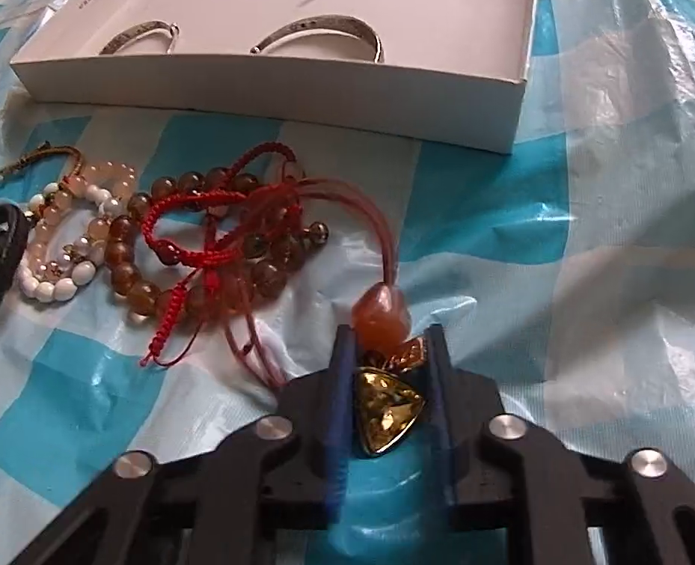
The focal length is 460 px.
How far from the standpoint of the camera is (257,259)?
14.8 centimetres

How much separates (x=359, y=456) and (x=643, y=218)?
0.334ft

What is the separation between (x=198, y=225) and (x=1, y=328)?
93 millimetres

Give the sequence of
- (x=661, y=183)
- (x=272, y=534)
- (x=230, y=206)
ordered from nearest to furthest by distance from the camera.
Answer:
(x=272, y=534)
(x=661, y=183)
(x=230, y=206)

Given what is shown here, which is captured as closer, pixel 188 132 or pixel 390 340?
pixel 390 340

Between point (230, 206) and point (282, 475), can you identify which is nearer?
point (282, 475)

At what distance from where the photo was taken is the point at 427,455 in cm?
9.9

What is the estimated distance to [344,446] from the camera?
82 mm

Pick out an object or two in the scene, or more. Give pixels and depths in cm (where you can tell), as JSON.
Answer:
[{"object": "red-cord necklace", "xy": [380, 221]}, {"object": "orange stone", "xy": [381, 318], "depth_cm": 11.6}]

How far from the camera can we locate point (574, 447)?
0.102 metres

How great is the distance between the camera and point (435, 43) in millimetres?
190

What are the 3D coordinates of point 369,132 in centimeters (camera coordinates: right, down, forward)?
(0.8, -5.8, 17.1)

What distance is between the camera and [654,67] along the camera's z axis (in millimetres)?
130

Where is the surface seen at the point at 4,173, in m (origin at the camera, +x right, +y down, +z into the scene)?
(-0.193, -0.053, 0.199)

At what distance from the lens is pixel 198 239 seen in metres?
0.158

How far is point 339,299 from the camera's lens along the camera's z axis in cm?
13.8

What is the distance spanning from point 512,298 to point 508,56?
12.2cm

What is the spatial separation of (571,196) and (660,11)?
0.104 metres
